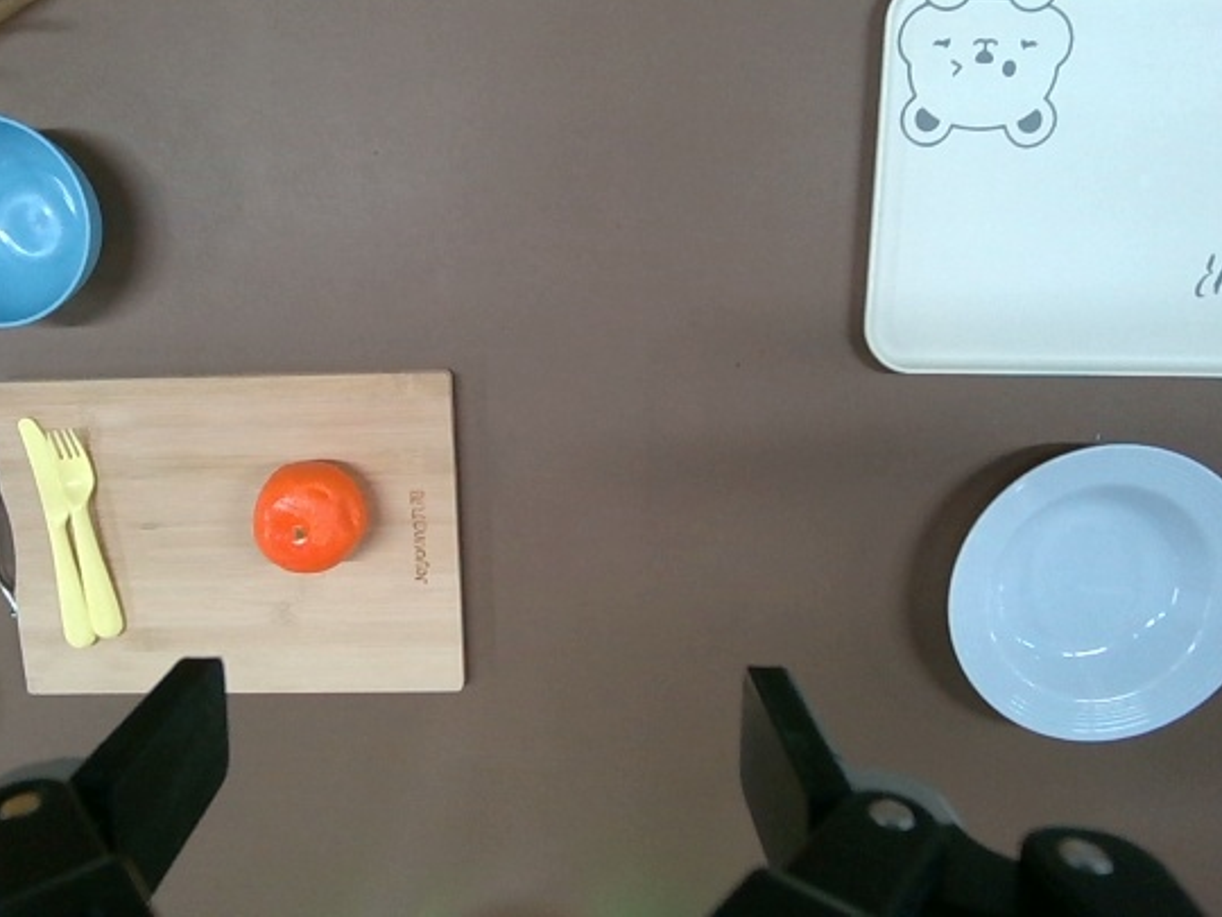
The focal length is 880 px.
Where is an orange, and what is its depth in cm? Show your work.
Position in the image: (311, 515)
Opposite edges: (254, 516), (367, 516)
Apparent size = 367 - 254 = 113 px
Real size: about 7.3 cm
Distance from the camera = focal length * real size / apparent size = 880 * 7.3 / 113 = 56.8 cm
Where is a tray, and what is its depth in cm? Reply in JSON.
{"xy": [1064, 209], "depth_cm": 59.3}
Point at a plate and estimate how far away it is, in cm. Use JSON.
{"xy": [1105, 578], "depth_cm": 63.4}
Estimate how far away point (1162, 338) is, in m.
0.61
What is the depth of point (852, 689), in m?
0.66
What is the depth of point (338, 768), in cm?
67.3
